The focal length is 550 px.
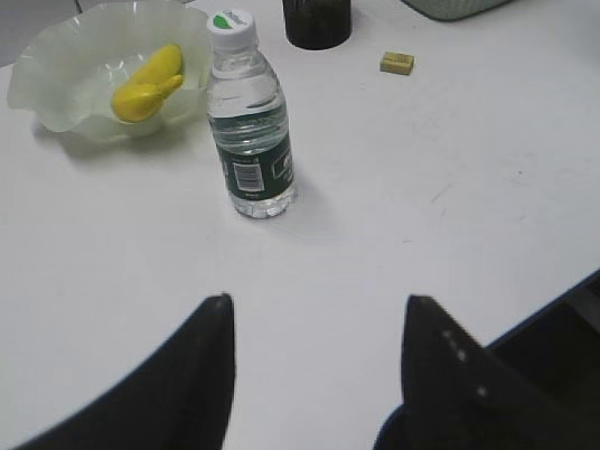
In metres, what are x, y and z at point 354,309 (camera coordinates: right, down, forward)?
(0.040, 0.061, 0.406)

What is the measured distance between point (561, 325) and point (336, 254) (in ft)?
2.506

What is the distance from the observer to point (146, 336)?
406 millimetres

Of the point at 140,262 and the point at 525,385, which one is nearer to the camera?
the point at 525,385

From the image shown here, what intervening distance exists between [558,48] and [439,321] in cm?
57.4

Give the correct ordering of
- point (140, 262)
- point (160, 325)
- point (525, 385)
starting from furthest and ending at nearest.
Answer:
point (140, 262)
point (160, 325)
point (525, 385)

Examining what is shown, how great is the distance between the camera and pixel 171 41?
24.11 inches

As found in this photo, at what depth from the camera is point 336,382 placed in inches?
14.70

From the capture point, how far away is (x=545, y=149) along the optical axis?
1.602ft

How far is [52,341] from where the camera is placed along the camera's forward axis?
0.410 m

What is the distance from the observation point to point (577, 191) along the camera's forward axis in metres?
0.456

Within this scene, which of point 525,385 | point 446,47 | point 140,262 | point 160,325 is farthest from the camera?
point 446,47

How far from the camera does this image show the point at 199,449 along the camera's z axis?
0.308 feet

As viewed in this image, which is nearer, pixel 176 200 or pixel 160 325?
pixel 160 325

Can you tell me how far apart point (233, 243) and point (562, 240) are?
258mm

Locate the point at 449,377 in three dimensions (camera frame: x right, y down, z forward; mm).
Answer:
(23, 24, 88)

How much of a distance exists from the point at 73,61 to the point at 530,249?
49.7 centimetres

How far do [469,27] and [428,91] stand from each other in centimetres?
12.8

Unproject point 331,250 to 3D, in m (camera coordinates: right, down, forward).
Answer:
(0.025, 0.020, 0.440)

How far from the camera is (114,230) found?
47.3 cm

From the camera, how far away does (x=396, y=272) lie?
422 millimetres

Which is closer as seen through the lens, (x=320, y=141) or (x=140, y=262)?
(x=140, y=262)

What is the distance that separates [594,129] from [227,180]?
13.22 inches
